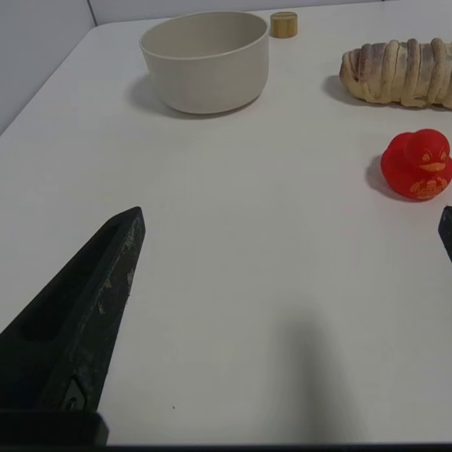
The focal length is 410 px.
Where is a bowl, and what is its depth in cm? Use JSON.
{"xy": [204, 59], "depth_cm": 30.8}
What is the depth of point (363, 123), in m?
0.331
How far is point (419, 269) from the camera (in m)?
0.224
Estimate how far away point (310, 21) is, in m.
0.495
